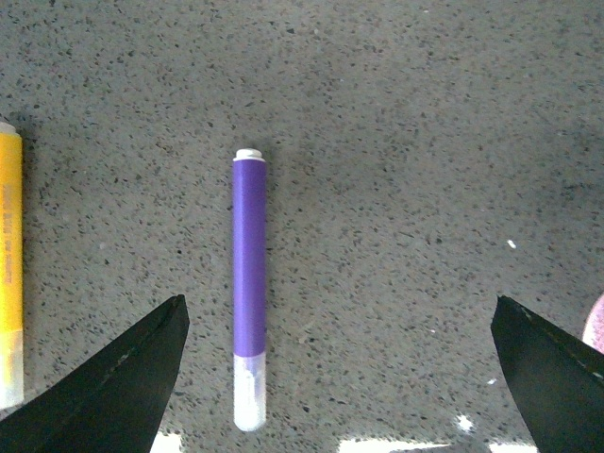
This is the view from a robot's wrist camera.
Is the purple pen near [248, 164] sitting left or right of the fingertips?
left
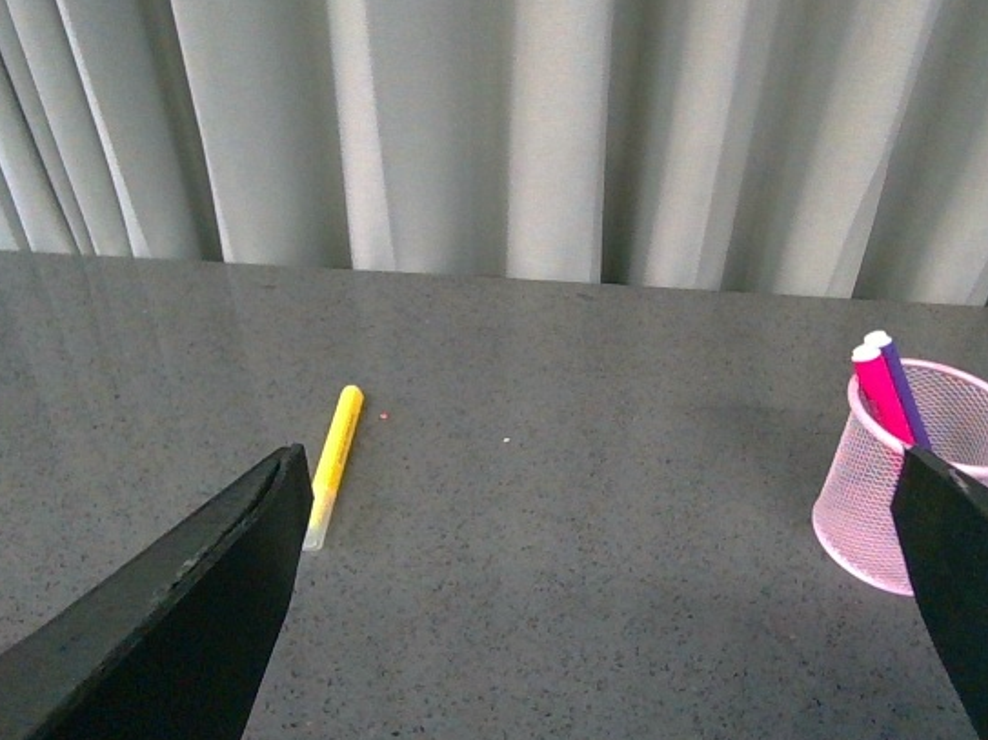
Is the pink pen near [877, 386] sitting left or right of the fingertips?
right
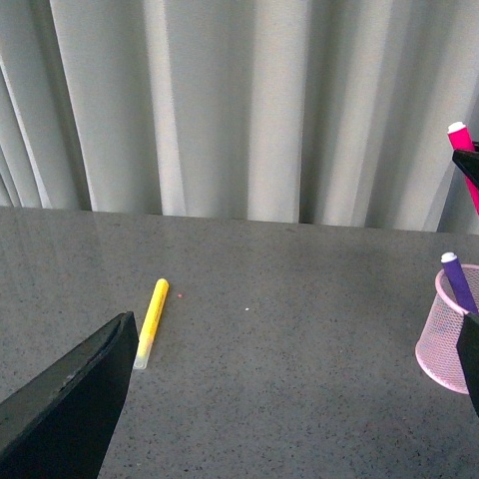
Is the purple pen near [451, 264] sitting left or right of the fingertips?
right
